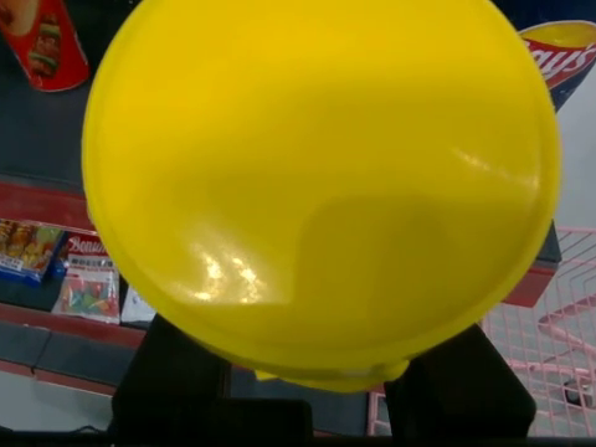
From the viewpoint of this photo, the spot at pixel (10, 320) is 74 centimeters away.
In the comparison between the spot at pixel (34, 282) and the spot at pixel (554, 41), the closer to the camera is the spot at pixel (554, 41).
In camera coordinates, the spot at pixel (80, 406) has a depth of 106 centimeters.
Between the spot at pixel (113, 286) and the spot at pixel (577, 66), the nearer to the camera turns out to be the spot at pixel (577, 66).
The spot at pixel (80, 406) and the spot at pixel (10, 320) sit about 45 centimeters from each other.
